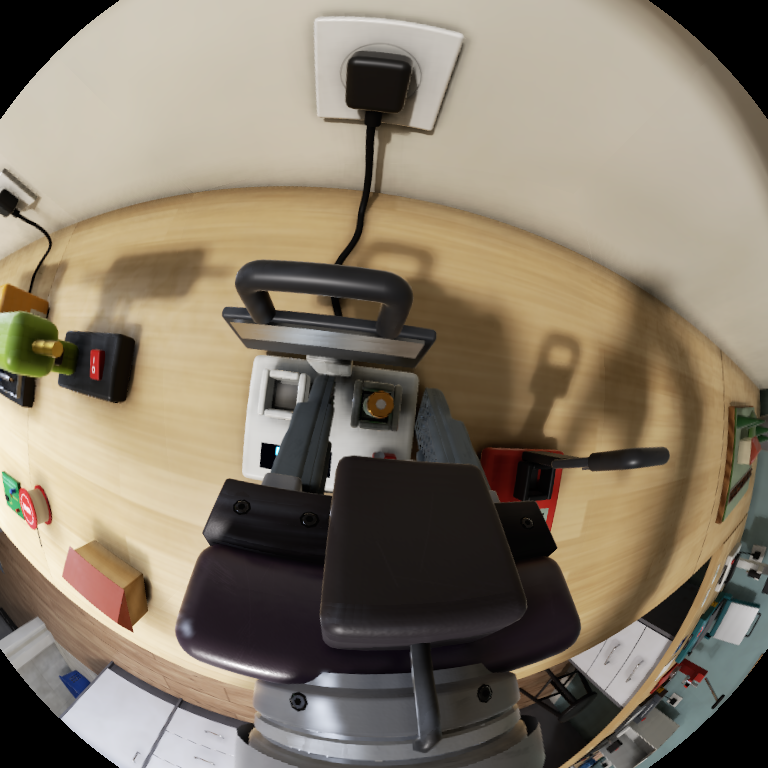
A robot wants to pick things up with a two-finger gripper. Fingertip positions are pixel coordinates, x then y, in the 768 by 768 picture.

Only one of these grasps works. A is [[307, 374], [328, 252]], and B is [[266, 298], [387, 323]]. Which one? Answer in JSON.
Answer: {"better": "A", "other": "too_narrow"}

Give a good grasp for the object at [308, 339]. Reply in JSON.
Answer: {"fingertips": [[307, 255], [359, 376]]}

